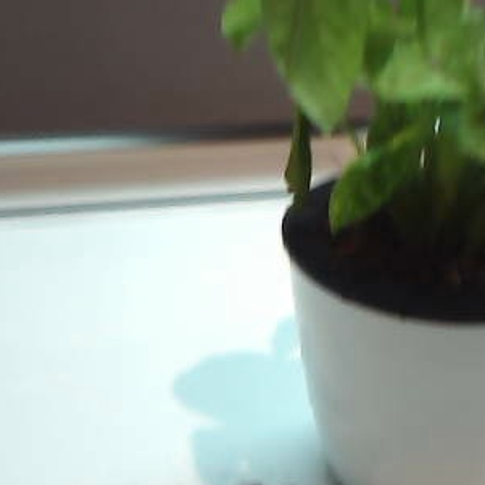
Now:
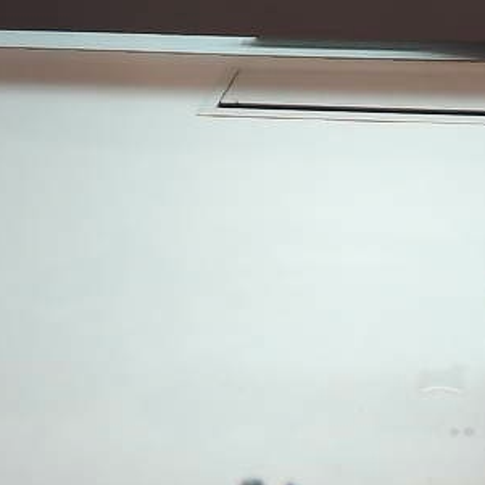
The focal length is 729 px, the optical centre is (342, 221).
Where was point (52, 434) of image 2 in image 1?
out of view
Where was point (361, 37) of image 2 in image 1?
[52, 134]
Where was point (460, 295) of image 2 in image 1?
[138, 404]
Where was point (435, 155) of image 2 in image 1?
[126, 254]
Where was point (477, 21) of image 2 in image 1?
[169, 111]
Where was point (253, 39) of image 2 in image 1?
out of view
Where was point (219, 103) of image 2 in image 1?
out of view
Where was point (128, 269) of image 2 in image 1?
out of view
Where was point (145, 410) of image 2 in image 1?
out of view
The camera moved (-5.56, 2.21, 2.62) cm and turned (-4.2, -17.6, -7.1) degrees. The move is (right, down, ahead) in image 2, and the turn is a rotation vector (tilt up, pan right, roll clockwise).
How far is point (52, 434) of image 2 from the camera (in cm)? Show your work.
Match in image 1: out of view, so can't triangulate
Depth by eye ~ 30.3 cm
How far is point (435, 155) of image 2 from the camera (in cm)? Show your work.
Match in image 1: (126, 254)
Lens distortion: small
With the camera's turn undone = (126, 254) rotated by (4.2, 17.6, 7.1) degrees = (356, 188)
Shift in x = 356 - 435 = -79 px
Pixels from centre = 356 - 342 = 14 px
Depth = (focal length * move right - pixels from centre * move ahead) / shift = (729 * (-5.56) - 14 * 2.62) / (-79) = (-4053.24 - 36.68) / (-79) = -4089.92 / (-79) = 51.8 cm
